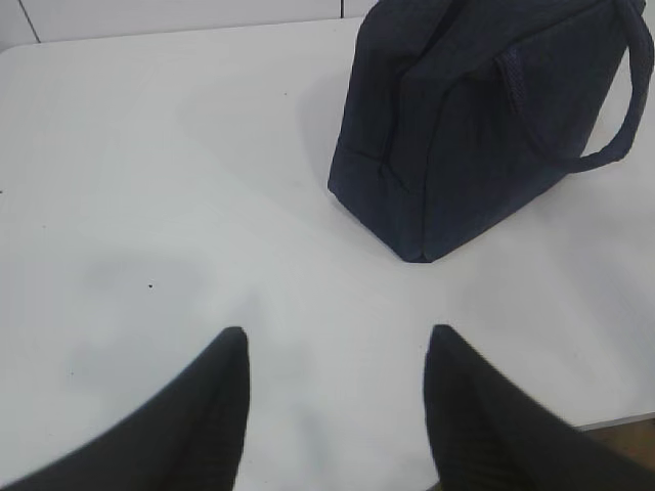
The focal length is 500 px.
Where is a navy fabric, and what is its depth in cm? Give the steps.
Pixel: (476, 96)
Edges: (341, 130), (636, 130)
Size in pixels = 636 - 341 = 295 px
True size ≈ 21.8 cm
Depth = focal length × true size / size in pixels = 500 × 21.8 / 295 = 36.9 cm
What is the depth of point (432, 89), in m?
0.341
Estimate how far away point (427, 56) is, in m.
0.342
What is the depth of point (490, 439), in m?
0.075
